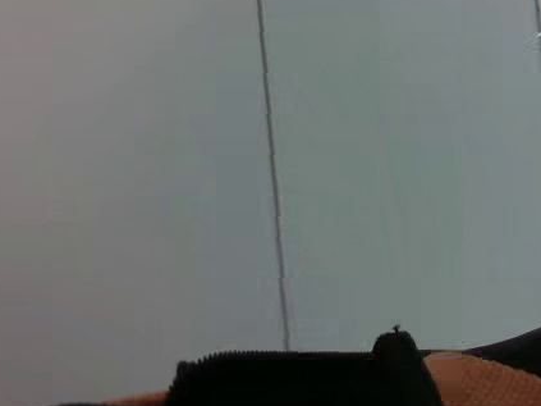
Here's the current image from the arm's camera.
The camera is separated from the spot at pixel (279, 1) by 54.1 cm.
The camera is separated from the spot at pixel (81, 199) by 43.9 cm.
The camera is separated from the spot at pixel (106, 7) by 46.3 cm.
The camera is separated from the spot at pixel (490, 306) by 66.0 cm.
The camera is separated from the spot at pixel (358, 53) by 58.5 cm.
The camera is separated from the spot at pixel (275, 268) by 52.4 cm.
